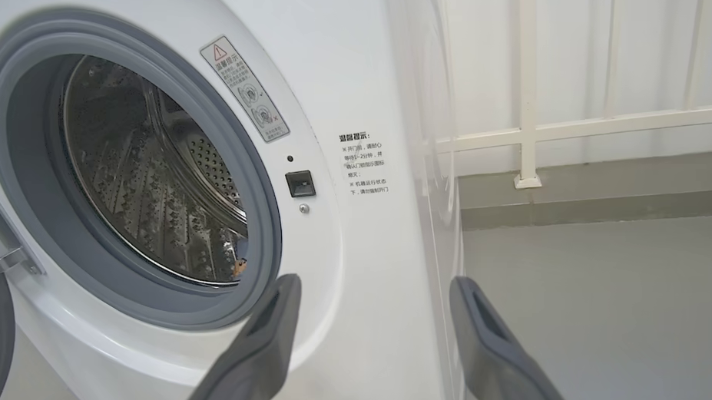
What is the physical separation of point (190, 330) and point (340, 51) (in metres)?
0.36

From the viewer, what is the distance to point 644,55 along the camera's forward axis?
32.01 inches

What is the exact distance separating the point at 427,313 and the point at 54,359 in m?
0.54

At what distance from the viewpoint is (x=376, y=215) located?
27.5cm

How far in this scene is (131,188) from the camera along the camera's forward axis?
24.57 inches

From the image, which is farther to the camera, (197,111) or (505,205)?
(505,205)

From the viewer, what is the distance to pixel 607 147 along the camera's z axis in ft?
3.18

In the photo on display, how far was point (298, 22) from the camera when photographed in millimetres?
232

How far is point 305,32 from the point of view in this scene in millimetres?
234

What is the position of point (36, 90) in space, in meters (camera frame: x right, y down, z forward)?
(-0.316, -0.108, 0.371)

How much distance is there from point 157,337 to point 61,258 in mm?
144

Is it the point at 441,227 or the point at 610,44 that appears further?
the point at 610,44

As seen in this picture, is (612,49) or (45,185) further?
(612,49)

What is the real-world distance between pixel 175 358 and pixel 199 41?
1.251 feet

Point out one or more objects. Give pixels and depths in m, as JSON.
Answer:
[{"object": "white railing", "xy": [525, 133], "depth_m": 0.923}]

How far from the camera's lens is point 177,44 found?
0.28 meters

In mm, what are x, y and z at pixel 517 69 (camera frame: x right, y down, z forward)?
(379, -304, 878)

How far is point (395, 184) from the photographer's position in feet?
0.86
